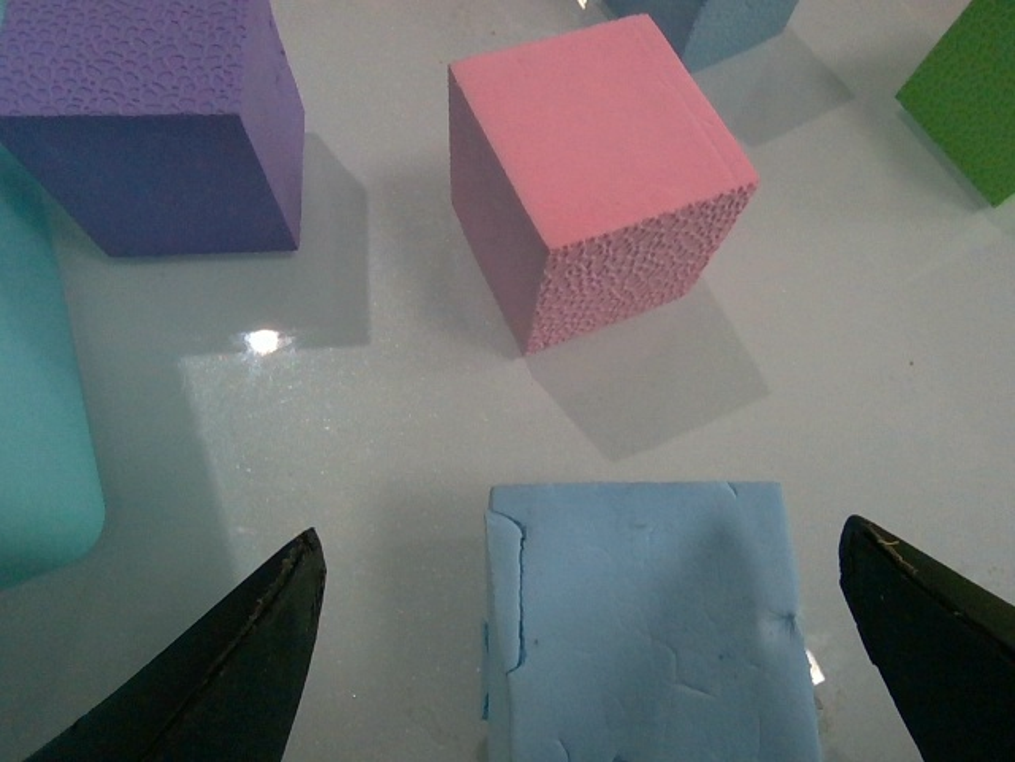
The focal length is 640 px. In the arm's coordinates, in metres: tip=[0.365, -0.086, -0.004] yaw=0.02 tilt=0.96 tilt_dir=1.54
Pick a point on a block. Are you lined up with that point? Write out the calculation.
Block: pixel (600, 178)
Where the gripper would land if lowered vertically: (546, 545)
Gap right in the image: about 0.013 m
Gap up in the image: about 0.086 m
Image right, in the arm's axes = (cos(yaw), sin(yaw)) = (cos(0.02), sin(0.02)) = (1.000, 0.020)
Image up, in the arm's axes = (-sin(yaw), cos(yaw)) = (-0.020, 1.000)
Move = gap right * image right + gap up * image up = 0.013 * (1.000, 0.020) + 0.086 * (-0.020, 1.000) = (0.011, 0.086) m
Goal = tip + move = (0.365, -0.086) + (0.011, 0.086) = (0.376, 0.000) m
Length of the move = sqrt(0.011^2 + 0.086^2) = 0.087 m
Lined up (within 0.02 m)? 0.087 >= 0.02, so no
